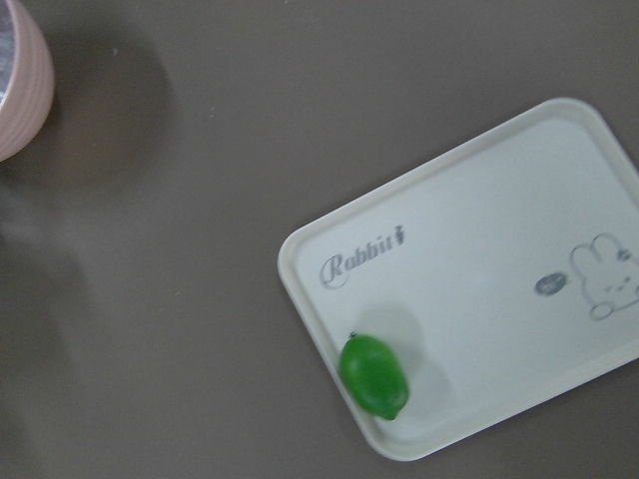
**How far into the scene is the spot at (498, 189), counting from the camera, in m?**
0.402 m

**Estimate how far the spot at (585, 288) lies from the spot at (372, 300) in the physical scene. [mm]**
176 mm

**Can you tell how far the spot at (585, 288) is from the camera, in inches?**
15.2 in

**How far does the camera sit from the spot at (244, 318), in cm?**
42.8 cm

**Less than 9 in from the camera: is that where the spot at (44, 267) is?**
No

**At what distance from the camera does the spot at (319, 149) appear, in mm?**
429 mm

